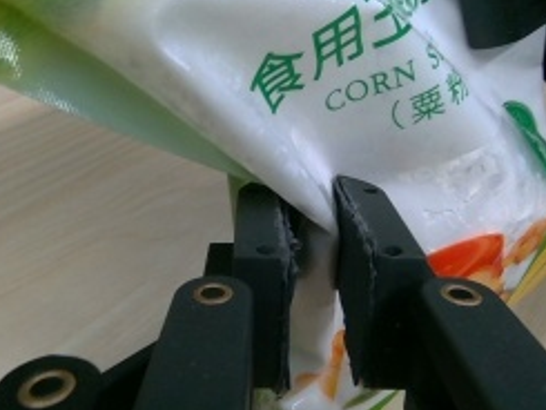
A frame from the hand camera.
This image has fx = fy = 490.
The camera is separated from the bag seen at column 351, row 63 by 8.9 cm.
Out of the surface at column 179, row 1 and the surface at column 435, row 30, closest to the camera is the surface at column 179, row 1.
Taking depth into account, the bag seen at column 351, row 63 and the surface at column 47, row 41 are 5.2 cm apart.
Checking the surface at column 39, row 143 against the surface at column 47, row 41, the farther from the camera turns out to be the surface at column 39, row 143.
Along the camera's viewing axis, the surface at column 221, row 174 is 23.6 cm out.
Measured from the camera, the farther of the surface at column 431, row 317 and the surface at column 250, row 221 is the surface at column 250, row 221.
